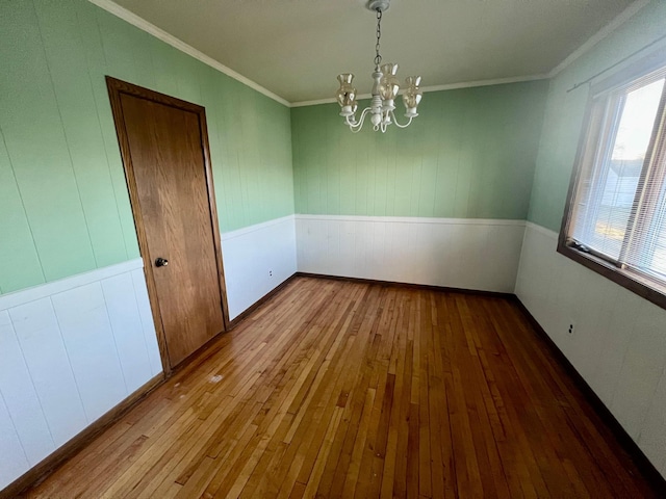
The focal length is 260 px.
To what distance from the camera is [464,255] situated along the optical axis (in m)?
3.43

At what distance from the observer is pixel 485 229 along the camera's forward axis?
328 centimetres

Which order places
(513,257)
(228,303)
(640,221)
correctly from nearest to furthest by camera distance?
(640,221)
(228,303)
(513,257)

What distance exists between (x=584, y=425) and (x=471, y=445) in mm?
765

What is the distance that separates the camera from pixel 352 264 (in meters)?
3.99

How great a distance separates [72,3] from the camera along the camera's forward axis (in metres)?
1.40

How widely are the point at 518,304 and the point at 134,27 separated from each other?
4.42 metres

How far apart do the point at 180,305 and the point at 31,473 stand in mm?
1129

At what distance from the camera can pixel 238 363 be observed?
2.25 metres

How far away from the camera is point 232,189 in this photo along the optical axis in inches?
106

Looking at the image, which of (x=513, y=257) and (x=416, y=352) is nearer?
(x=416, y=352)

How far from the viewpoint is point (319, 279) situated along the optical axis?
4.21 meters

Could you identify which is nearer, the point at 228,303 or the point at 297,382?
the point at 297,382

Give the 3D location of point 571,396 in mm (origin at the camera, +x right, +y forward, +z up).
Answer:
(1696, 1845, -1046)

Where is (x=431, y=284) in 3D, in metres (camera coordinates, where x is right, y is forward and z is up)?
(1.39, 3.66, -0.49)

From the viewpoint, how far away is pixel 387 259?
3.78 m

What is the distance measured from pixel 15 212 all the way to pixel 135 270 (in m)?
0.67

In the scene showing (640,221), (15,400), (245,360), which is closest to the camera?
(15,400)

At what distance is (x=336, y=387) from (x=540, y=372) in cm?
164

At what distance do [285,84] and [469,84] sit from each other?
210cm

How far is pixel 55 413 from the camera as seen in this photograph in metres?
1.45

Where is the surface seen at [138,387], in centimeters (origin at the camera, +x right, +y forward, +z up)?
(-141, 189, -101)

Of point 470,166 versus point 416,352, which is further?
point 470,166
